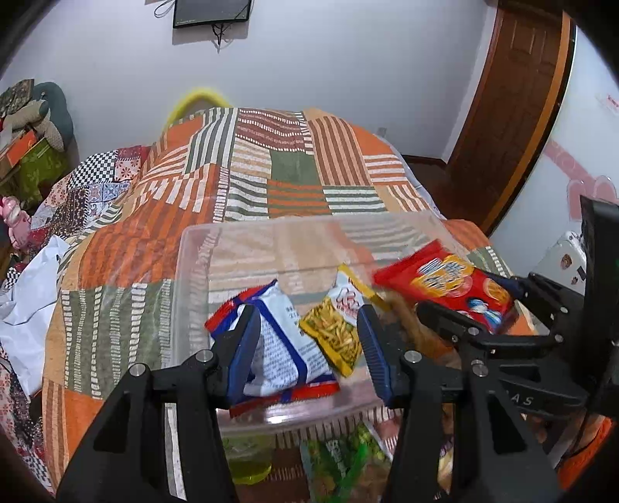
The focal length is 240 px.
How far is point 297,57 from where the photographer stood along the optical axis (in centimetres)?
103.9

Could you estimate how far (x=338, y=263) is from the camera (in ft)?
0.890

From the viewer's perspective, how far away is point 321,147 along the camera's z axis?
0.551 metres

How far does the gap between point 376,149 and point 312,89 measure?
99.6cm

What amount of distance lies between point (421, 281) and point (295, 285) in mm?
124

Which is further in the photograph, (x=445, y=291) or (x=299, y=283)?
(x=299, y=283)

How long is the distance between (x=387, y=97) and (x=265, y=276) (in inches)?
67.63

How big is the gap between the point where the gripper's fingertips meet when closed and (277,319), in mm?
43

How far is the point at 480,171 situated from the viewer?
62.38 inches

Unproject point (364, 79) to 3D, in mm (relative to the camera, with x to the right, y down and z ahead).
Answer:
(357, -1129, 1252)

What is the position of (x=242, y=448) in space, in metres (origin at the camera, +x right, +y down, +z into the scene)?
(-0.051, 0.150, 0.129)

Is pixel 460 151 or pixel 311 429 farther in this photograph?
pixel 460 151

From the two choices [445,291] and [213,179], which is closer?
[445,291]

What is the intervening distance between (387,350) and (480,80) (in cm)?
239.0

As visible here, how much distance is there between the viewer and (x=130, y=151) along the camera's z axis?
0.614 m

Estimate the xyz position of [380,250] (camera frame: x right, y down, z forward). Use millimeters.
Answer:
(90, 0, 296)

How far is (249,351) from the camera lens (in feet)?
0.287

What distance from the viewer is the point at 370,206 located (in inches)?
18.52

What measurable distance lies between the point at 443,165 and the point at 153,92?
247.8cm

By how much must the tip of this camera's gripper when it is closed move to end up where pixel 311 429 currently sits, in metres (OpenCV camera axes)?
(0.001, 0.107, 0.019)

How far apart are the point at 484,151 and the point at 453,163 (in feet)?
1.332

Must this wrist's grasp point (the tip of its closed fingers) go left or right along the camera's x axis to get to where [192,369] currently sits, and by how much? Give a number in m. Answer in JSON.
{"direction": "left", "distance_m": 0.038}

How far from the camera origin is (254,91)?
1.133 metres

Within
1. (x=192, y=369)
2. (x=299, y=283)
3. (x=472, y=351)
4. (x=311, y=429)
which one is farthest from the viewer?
(x=299, y=283)

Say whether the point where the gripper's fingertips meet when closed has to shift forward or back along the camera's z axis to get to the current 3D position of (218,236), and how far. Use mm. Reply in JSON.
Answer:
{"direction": "forward", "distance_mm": 61}

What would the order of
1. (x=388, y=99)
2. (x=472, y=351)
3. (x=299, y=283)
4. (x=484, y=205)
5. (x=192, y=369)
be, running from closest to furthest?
1. (x=192, y=369)
2. (x=472, y=351)
3. (x=299, y=283)
4. (x=388, y=99)
5. (x=484, y=205)

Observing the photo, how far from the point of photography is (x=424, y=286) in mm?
180
